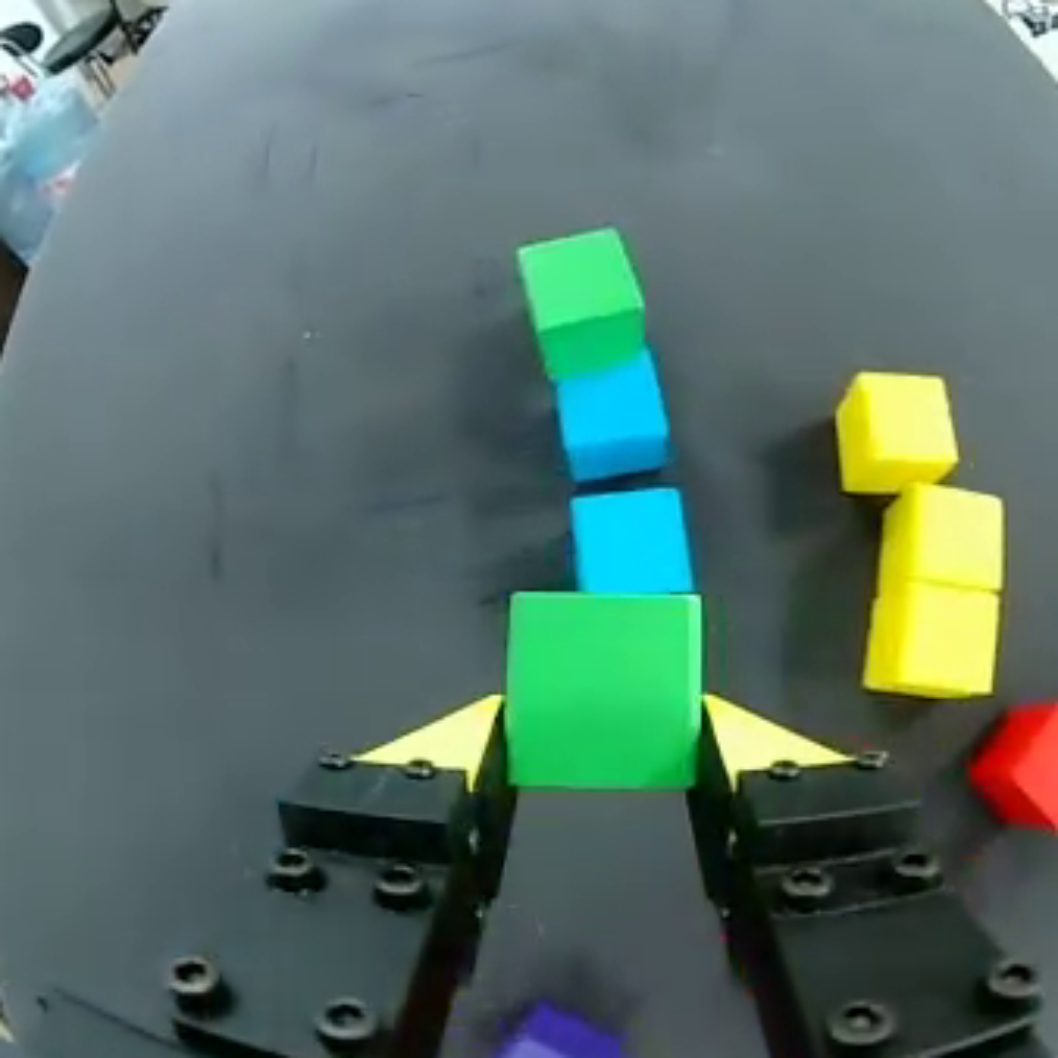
Horizontal position check: is the green cube at pixel (x=602, y=662) right or left of the red cube at pixel (x=1040, y=768) in the image?
left

Is the green cube at pixel (x=602, y=662) narrow enough relative to a 5.5 centimetres gripper opening?
Yes

Regarding the picture, is the yellow cube at pixel (x=893, y=424) down or up from the green cube at pixel (x=602, y=662)?
up

Answer farther or closer: relative to the camera, which way must the blue cube at pixel (x=627, y=533) move to reach the green cube at pixel (x=602, y=662)?
closer

For the green cube at pixel (x=602, y=662) to end up at the yellow cube at pixel (x=893, y=424), does it shift right or left?
right

Which horizontal direction in the frame leads the red cube at pixel (x=1040, y=768) to the blue cube at pixel (x=627, y=533)?
left

When the green cube at pixel (x=602, y=662) is moved over to the yellow cube at pixel (x=893, y=424), does it end up farther from the camera or closer to it?
farther

